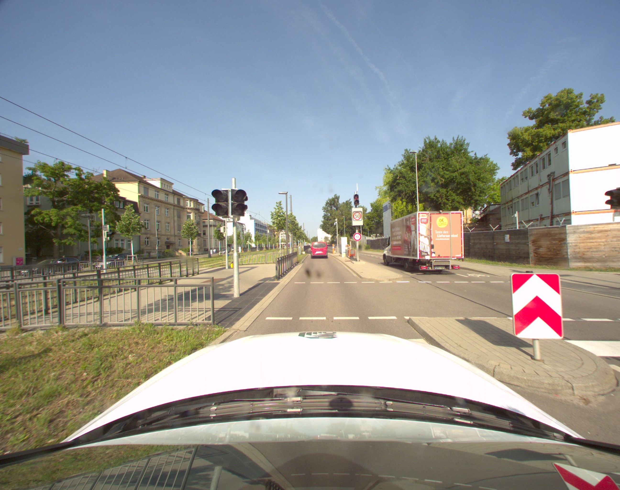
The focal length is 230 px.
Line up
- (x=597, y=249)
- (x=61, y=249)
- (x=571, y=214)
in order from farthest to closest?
(x=61, y=249), (x=571, y=214), (x=597, y=249)

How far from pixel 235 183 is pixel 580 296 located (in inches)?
404

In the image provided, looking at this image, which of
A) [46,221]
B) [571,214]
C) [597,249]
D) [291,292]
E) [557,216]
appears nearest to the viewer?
[291,292]

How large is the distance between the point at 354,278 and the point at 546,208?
67.4 ft

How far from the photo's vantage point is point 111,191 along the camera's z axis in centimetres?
3530

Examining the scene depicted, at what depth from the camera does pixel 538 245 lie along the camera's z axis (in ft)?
40.4

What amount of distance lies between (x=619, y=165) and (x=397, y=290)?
19854 mm

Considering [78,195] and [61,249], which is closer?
[78,195]

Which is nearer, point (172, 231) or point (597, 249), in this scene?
point (597, 249)

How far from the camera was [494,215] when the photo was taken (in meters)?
47.2

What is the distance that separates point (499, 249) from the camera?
14.8 m

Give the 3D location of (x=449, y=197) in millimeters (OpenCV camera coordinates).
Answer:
(17313, -5781, 29810)

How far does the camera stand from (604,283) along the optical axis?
7845 mm

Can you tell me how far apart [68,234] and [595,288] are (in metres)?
49.5

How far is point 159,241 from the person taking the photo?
2190 inches

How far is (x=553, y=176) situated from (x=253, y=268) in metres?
23.6

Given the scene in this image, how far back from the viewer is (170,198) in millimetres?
60049

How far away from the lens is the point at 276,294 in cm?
714

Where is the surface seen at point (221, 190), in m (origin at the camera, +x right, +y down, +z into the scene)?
(-2.62, -1.48, 6.56)

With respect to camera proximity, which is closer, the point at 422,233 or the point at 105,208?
the point at 422,233

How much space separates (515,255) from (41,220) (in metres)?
46.3

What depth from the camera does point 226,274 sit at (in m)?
12.2

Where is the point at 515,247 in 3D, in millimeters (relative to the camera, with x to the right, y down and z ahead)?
(11834, 212, 13634)
